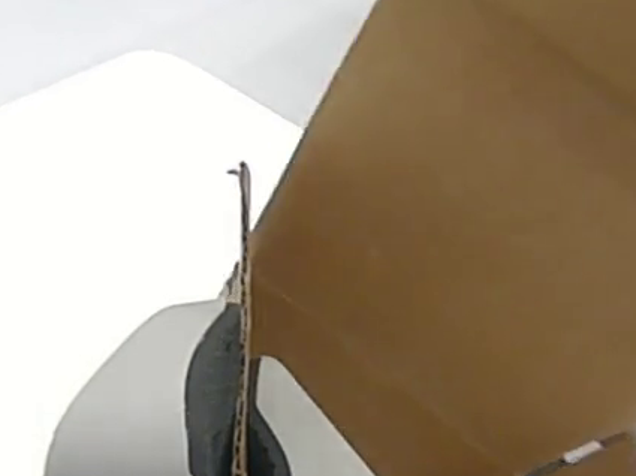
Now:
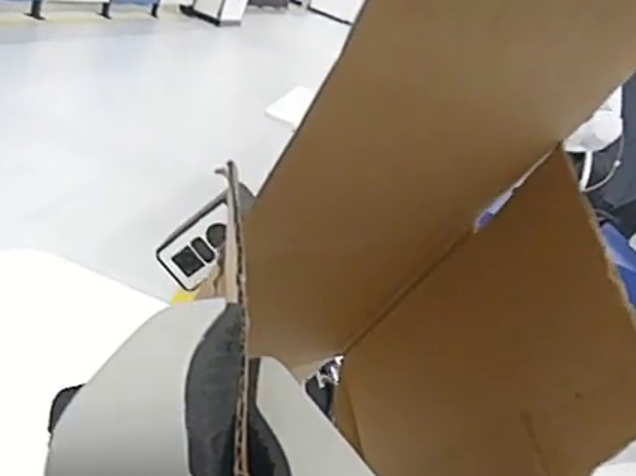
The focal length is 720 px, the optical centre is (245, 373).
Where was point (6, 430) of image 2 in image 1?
[123, 248]
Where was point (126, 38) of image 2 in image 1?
out of view
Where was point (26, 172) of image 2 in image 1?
out of view
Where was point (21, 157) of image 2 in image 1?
out of view
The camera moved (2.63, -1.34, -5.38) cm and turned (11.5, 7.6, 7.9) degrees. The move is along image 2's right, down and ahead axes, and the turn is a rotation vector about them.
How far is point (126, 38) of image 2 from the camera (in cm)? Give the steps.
Match in image 1: out of view, so can't triangulate
Depth ≈ 545.7 cm
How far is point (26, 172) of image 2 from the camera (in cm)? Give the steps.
Match in image 1: out of view, so can't triangulate
Depth ≈ 285.3 cm
